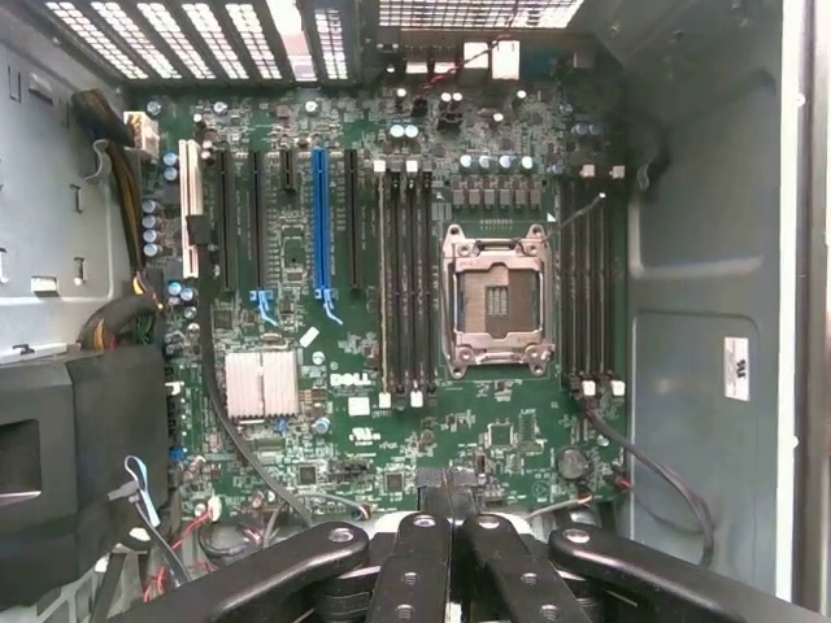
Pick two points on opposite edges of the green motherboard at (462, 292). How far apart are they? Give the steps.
Physical size: about 30.4 cm
Opposite edges: (168, 309), (624, 284)
Size in pixels = sqrt((624 - 168)^2 + (309 - 284)^2) = 457 px
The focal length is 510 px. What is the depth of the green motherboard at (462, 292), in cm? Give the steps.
Depth = focal length * physical size / size in pixels = 510 * 30.4 / 457 = 33.9 cm
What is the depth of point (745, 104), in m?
0.226
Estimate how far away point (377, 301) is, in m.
0.338
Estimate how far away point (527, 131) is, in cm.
34.1
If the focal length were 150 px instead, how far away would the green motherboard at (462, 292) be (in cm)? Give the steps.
Depth = focal length * physical size / size in pixels = 150 * 30.4 / 457 = 10.0 cm
